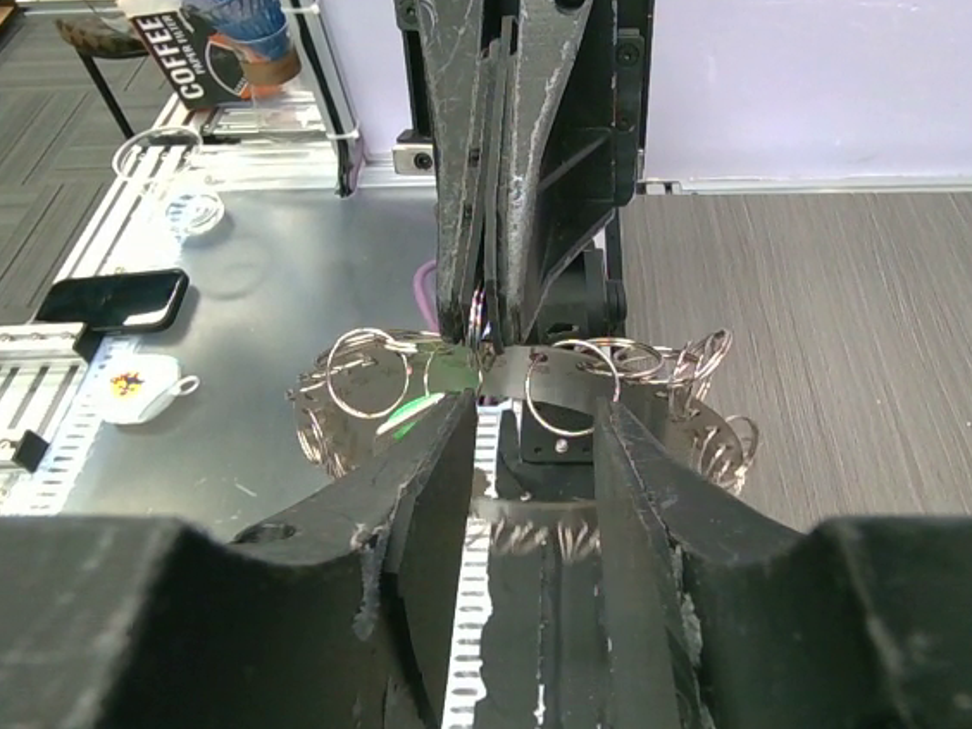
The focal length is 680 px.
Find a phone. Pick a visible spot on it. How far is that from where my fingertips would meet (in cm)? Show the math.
Where the fingertips would meet: at (531, 413), depth ≈ 14.9 cm
Phone: at (130, 302), depth ≈ 66.2 cm
Forward = object depth - fingertip depth = 66.2 - 14.9 = 51.3 cm
Right of the fingertips ≈ -40.7 cm
Down from the fingertips ≈ -4.7 cm
Total distance = √(forward² + right² + down²) = √(51.3² + (-40.7)² + (-4.7)²) = 65.7 cm
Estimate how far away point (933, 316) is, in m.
0.639
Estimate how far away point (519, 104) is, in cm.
14.9
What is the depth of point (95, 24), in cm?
124.4
